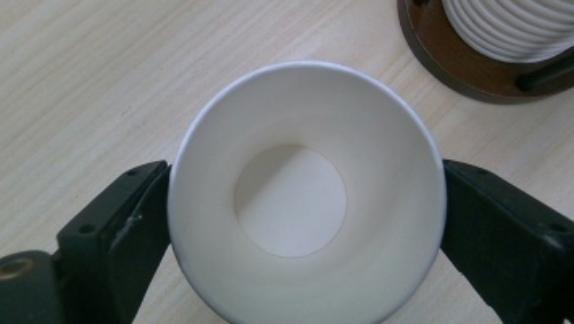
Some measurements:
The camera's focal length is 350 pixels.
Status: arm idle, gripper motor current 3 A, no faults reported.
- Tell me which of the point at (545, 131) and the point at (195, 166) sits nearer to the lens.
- The point at (195, 166)
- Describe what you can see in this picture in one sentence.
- A white cup seen from above sits between two black gripper fingers over a light wooden surface, with part of a round brown base holding a stack of white ringed items in the top right corner.
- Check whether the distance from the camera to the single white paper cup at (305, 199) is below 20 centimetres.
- Yes
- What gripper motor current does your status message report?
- The reported gripper motor current is 3 A.
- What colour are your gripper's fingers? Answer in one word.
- Black
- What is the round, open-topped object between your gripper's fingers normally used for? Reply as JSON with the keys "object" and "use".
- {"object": "cup", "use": "holding drinks"}
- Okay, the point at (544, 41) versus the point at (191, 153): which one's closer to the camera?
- The point at (191, 153)
